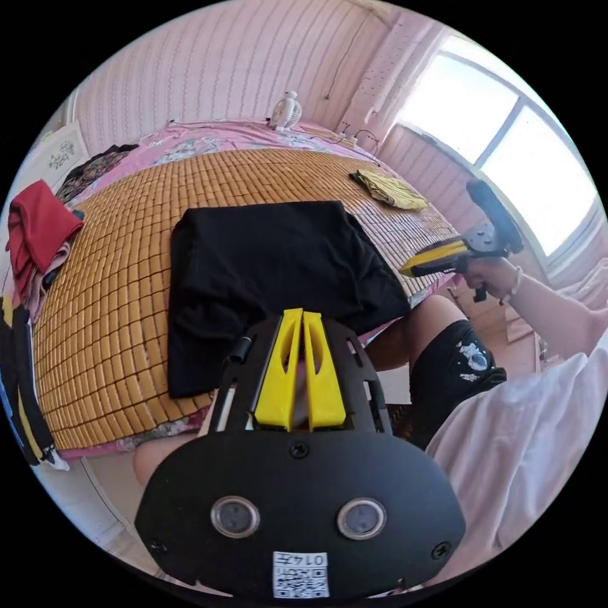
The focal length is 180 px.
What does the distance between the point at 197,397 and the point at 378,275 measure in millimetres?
425

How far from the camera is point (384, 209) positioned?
588 millimetres

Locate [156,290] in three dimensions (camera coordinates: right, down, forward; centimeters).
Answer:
(-26.8, -3.6, 25.2)

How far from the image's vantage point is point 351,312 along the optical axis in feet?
1.095

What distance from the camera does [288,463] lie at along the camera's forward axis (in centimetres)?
4.2

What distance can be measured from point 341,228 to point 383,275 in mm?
161

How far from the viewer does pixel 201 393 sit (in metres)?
0.214

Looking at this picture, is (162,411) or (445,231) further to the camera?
(445,231)

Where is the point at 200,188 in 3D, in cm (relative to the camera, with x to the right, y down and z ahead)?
(-31.2, -35.8, 39.5)

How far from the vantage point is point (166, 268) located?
272 millimetres

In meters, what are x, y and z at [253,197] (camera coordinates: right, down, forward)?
(-0.149, -0.314, 0.425)

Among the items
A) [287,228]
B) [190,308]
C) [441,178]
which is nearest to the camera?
[190,308]

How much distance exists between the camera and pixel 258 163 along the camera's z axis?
0.531 m

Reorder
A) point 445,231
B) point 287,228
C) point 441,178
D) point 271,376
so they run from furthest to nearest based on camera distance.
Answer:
point 441,178, point 445,231, point 287,228, point 271,376

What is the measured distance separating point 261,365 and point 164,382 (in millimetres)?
239

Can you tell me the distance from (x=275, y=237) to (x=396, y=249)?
1.178ft

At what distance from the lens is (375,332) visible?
1.210 feet

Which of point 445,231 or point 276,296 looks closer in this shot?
point 276,296

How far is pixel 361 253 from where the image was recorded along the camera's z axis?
1.336 ft

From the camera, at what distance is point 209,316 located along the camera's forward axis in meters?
0.260

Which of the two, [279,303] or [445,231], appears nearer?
[279,303]

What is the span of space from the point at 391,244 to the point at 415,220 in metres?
0.329

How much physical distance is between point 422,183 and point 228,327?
6.470 feet
